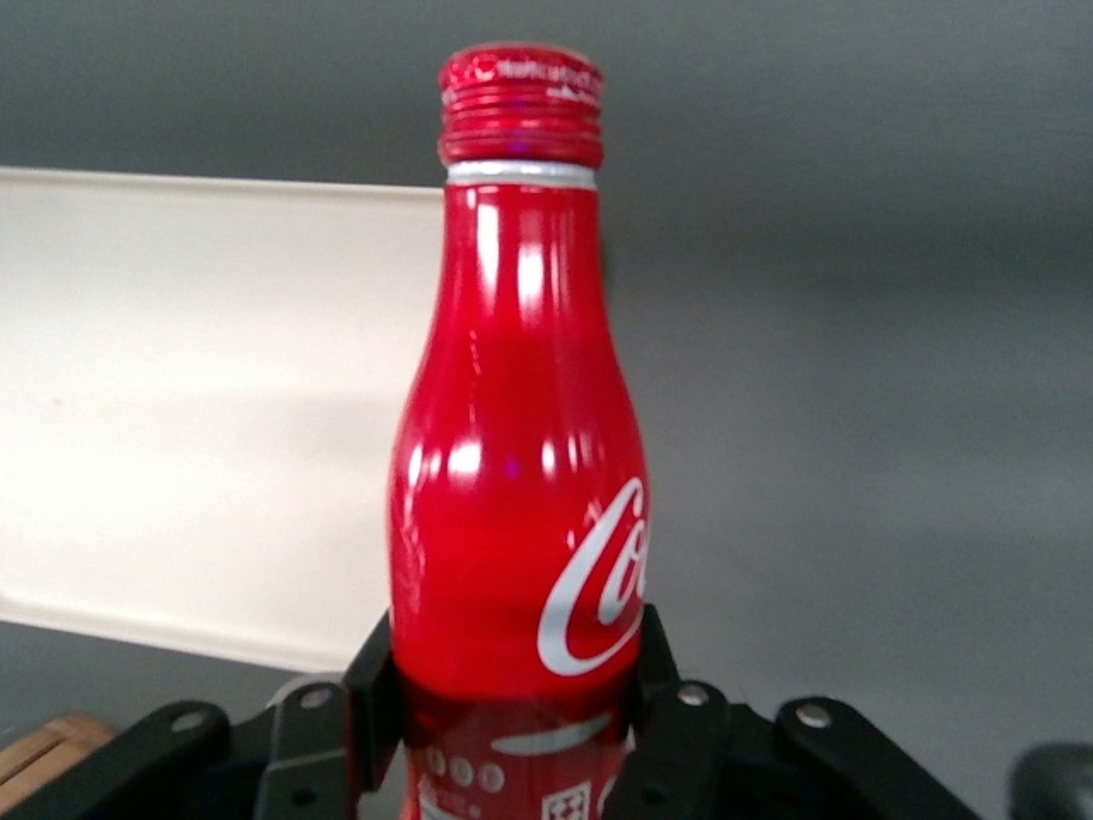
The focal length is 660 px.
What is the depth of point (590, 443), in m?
0.10
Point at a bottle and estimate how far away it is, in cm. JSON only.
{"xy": [518, 487], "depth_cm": 10.1}
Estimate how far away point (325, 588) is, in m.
0.36
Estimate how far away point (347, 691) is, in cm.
11.0
